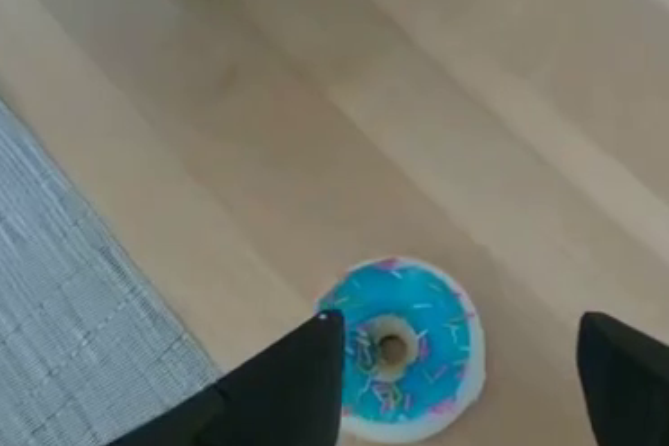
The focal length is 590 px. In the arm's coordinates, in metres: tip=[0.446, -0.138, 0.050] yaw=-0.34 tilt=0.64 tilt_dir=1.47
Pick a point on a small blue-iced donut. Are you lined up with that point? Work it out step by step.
Small blue-iced donut: at (396, 362)
Going straight down, the gripper lands at: (484, 369)
Gap right in the image: about -0.023 m
Gap up in the image: about 0.001 m
Image right, in the arm's axes = (cos(yaw), sin(yaw)) = (cos(-0.34), sin(-0.34)) = (0.943, -0.333)
Image up, in the arm's axes = (-sin(yaw), cos(yaw)) = (0.333, 0.943)
Move = gap right * image right + gap up * image up = -0.023 * (0.943, -0.333) + 0.001 * (0.333, 0.943) = (-0.021, 0.009) m
Goal = tip + move = (0.446, -0.138) + (-0.021, 0.009) = (0.425, -0.129) m
Length of the move = sqrt((-0.021)^2 + 0.009^2) = 0.023 m
Lined up (within 0.02 m)? 0.023 >= 0.02, so no
